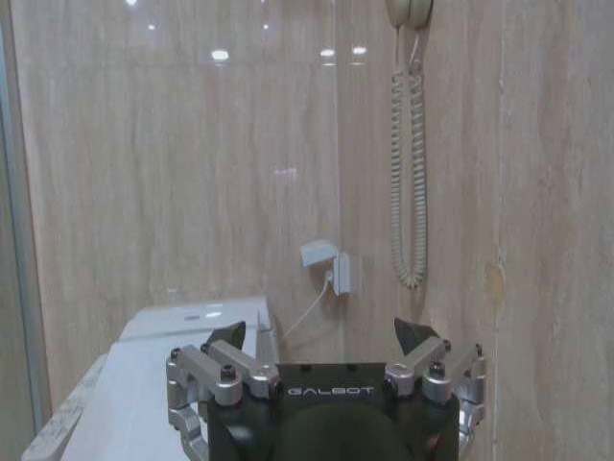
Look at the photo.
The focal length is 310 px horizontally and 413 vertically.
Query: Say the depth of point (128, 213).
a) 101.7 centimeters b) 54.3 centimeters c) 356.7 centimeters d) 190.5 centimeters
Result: a)
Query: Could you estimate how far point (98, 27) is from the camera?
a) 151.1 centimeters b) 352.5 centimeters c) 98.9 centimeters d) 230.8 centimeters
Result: c)
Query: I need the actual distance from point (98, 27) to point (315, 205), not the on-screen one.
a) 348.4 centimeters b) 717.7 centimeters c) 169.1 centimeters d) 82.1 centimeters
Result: d)
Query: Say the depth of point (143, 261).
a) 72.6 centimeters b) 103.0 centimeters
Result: b)
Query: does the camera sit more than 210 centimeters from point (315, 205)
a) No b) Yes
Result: a)
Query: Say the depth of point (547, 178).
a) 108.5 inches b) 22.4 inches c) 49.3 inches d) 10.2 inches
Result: d)
